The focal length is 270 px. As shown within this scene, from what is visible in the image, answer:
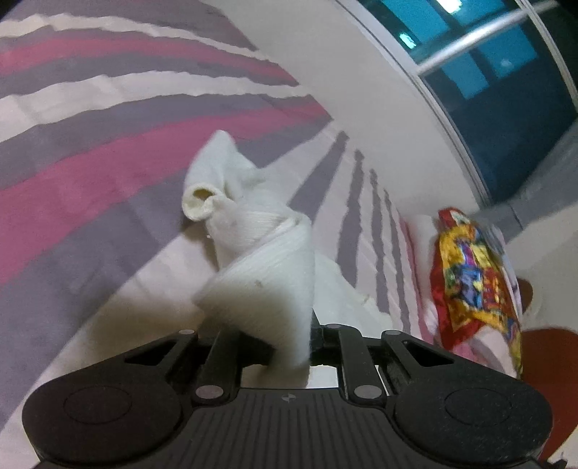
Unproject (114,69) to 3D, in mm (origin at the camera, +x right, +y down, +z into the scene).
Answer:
(-201, -208, 209)

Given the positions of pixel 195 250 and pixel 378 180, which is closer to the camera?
pixel 195 250

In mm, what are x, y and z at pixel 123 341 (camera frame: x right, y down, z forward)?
(-89, 49, 119)

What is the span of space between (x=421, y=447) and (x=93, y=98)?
30.7 centimetres

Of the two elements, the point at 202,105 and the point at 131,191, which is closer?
the point at 131,191

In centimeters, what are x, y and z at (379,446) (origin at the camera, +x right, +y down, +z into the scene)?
(1.8, 3.9, 4.1)

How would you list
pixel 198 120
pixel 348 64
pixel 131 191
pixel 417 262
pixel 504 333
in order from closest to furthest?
1. pixel 131 191
2. pixel 198 120
3. pixel 504 333
4. pixel 417 262
5. pixel 348 64

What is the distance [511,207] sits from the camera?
96.6cm

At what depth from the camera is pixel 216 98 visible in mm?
356

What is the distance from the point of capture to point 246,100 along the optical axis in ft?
1.463

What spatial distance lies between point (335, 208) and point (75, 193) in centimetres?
42.1

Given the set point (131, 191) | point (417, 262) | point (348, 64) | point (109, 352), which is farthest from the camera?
point (348, 64)

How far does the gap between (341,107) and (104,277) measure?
1.131 m

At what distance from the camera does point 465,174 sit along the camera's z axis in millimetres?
1040

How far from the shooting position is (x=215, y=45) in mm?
511

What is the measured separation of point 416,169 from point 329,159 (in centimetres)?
63.5

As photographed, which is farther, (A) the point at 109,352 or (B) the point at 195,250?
(B) the point at 195,250

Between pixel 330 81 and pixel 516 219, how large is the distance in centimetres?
108.9

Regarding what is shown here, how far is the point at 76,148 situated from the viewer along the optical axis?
0.144 meters

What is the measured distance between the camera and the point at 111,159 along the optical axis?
168 mm

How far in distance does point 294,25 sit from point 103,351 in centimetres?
125.1

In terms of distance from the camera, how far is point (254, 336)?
0.314 feet

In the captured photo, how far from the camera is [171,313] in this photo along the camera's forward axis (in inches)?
5.97
